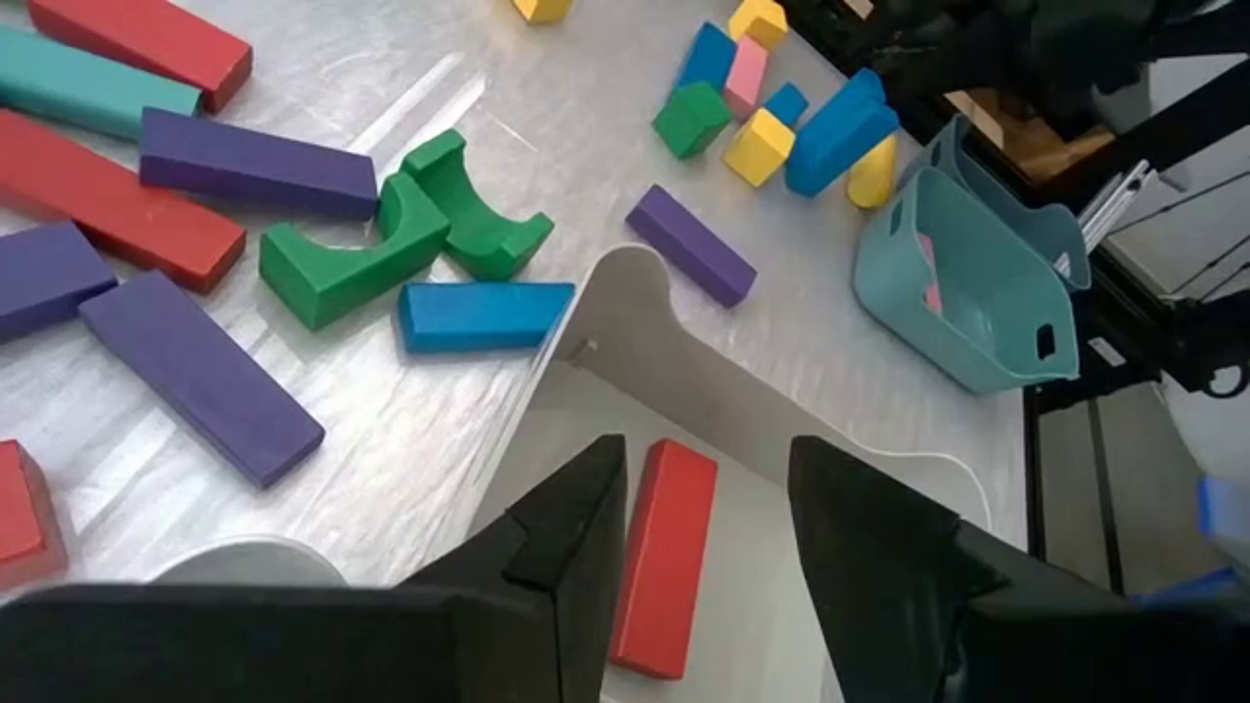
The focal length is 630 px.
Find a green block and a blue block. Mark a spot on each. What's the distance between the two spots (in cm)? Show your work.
Green block: at (493, 243), depth ≈ 26.6 cm
Blue block: at (458, 315), depth ≈ 24.9 cm
Gap in the image plane ≈ 3.3 cm
Depth gap = 26.6 - 24.9 = 1.7 cm
Distance = √(gap in the image plane² + depth gap²) = √(3.3² + 1.7²) = 3.7 cm
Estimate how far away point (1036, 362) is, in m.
0.429
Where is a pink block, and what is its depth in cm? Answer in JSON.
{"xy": [745, 84], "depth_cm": 43.0}
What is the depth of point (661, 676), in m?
0.232
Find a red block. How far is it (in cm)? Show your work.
Position in the image: (63, 184)
Opposite edges: (91, 240), (126, 170)
Size in pixels = √((126 - 91)² + (240 - 170)²) = 78 px
Actual size ≈ 2.6 cm
Depth = focal length · actual size / size in pixels = 630 · 2.6 / 78 = 21.0 cm
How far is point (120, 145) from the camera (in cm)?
22.3
